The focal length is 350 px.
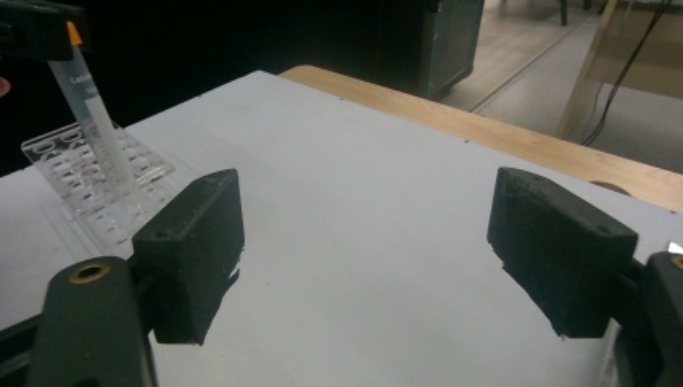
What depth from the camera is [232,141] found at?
0.455m

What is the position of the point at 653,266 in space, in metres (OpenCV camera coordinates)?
(0.058, 0.014, 0.064)

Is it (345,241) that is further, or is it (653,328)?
(345,241)

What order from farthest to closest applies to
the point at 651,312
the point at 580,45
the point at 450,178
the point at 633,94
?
the point at 580,45 > the point at 633,94 > the point at 450,178 > the point at 651,312

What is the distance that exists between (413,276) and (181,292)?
235 millimetres

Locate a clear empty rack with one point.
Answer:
[97,186]

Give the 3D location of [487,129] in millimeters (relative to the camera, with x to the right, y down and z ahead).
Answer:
(198, -86, 474)

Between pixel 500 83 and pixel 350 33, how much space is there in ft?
3.670

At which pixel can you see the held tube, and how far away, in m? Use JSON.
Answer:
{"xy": [92, 121], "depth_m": 0.214}

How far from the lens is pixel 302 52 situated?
4.627ft

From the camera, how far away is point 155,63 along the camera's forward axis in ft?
2.818

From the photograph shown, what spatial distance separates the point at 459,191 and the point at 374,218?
95 millimetres

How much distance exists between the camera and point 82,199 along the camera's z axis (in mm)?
276

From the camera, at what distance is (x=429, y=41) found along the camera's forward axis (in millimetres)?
1506

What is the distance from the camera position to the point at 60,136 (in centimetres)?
34.6

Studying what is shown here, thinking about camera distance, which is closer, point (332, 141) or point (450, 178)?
point (450, 178)

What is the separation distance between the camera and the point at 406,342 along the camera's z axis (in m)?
0.241

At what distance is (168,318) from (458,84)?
7.363ft

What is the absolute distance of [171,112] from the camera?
1.727 feet
